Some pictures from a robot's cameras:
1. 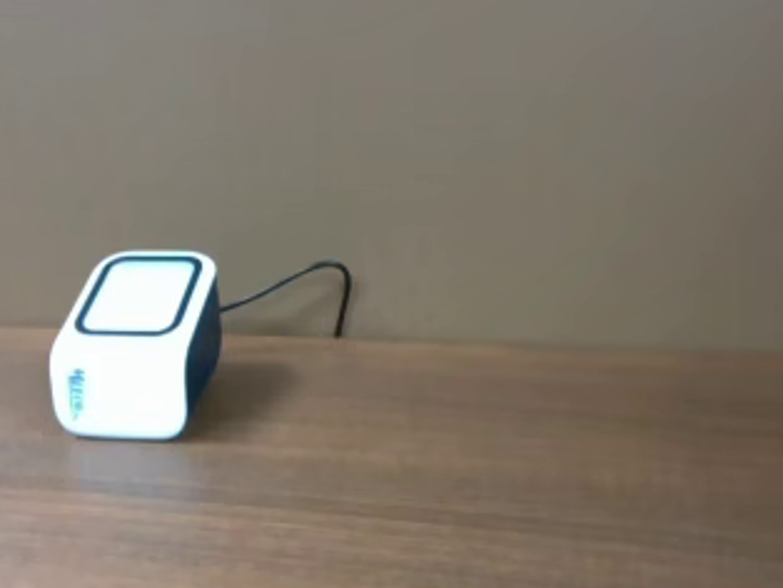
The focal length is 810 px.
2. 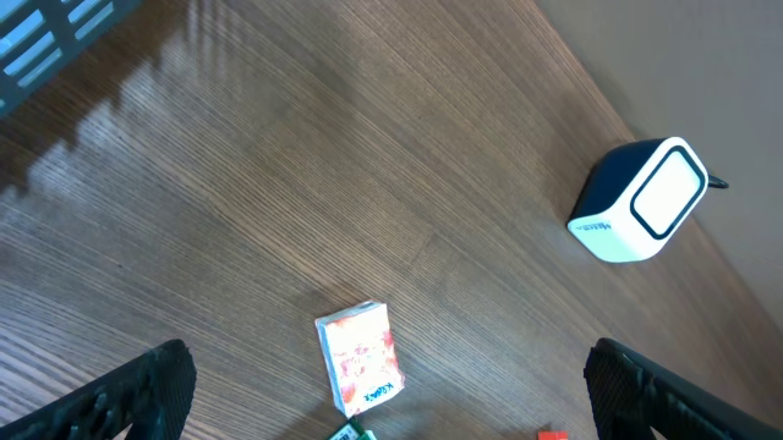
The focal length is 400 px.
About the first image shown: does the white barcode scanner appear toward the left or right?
Left

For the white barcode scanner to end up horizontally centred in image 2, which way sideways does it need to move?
Left

